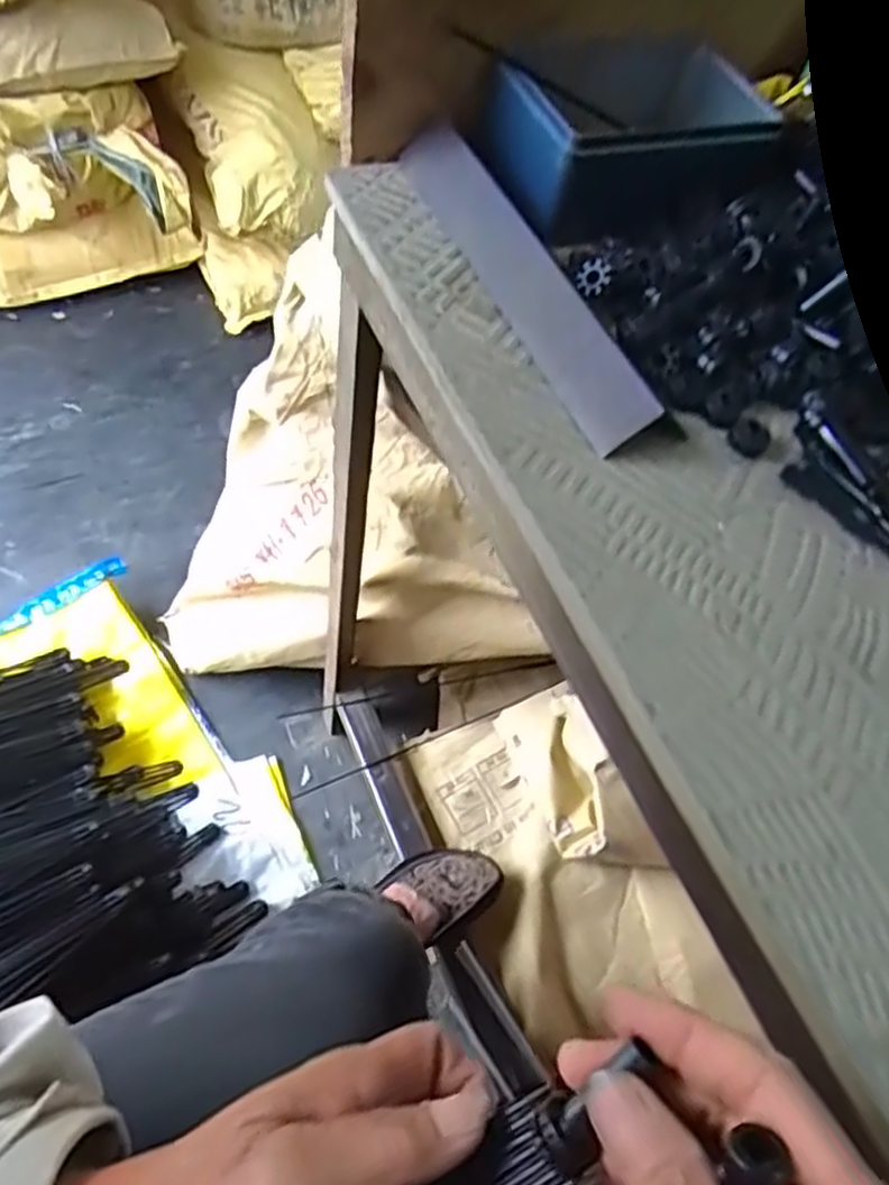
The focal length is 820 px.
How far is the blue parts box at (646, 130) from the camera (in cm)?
47.7
